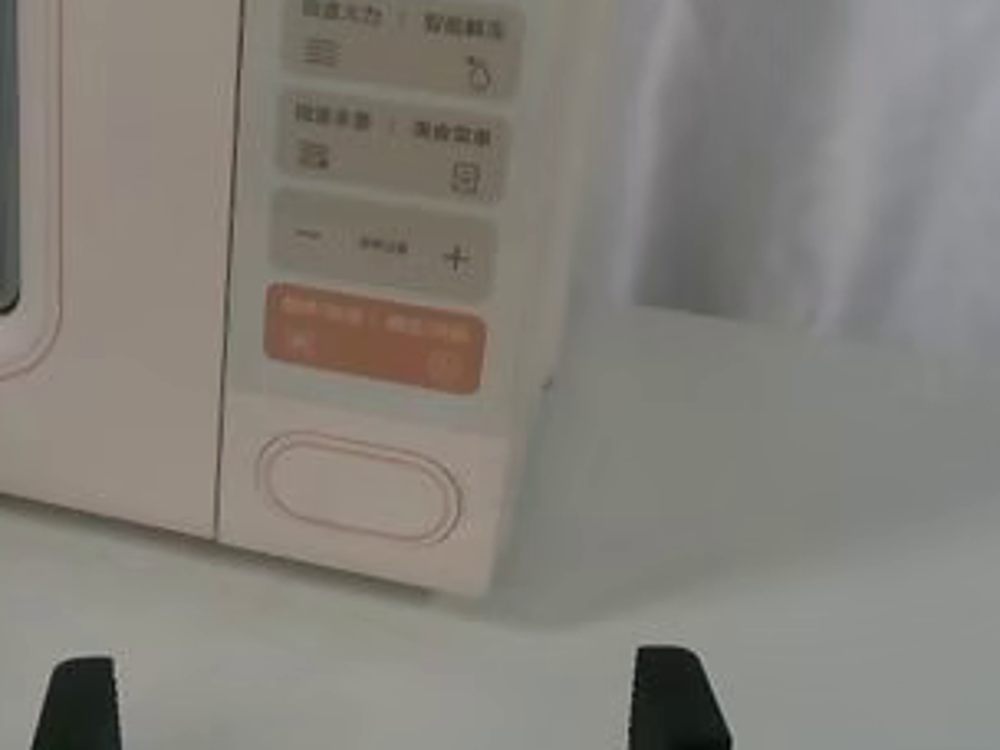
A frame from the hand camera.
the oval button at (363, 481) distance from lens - 36cm
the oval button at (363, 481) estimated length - 6cm
